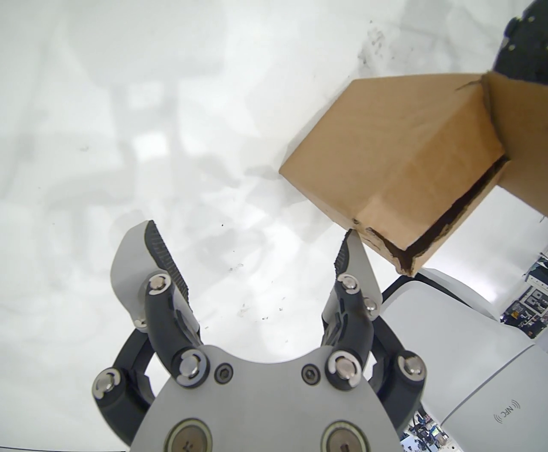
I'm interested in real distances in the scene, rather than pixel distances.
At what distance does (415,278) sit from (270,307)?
0.38 metres

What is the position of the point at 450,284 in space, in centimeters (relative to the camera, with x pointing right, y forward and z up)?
(36.9, 39.3, -10.7)

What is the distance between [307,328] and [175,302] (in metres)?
0.25

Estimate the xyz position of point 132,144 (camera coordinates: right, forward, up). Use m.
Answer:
(-0.074, 0.109, 0.048)

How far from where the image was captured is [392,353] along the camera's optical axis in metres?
0.08

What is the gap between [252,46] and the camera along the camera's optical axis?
0.10 m

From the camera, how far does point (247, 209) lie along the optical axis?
0.512 ft

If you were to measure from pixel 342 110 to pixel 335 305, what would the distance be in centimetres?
11.6

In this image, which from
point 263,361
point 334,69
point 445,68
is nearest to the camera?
point 334,69

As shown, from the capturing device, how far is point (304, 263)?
21.1 centimetres

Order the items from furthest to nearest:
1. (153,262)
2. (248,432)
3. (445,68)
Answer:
(445,68) > (153,262) > (248,432)

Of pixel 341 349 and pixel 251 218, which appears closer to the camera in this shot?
pixel 341 349

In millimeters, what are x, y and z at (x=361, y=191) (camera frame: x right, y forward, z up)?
(43, 91, 18)

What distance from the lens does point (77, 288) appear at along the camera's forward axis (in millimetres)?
139

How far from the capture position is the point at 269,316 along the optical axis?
23.7cm

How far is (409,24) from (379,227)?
15.1 centimetres

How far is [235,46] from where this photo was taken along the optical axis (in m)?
0.10

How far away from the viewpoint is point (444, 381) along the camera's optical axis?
297mm

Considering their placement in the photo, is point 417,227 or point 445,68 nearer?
point 417,227

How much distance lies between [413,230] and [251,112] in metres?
0.11

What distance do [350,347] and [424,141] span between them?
0.08 meters

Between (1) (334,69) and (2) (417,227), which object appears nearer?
(2) (417,227)

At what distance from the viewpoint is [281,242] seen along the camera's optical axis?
0.19 m
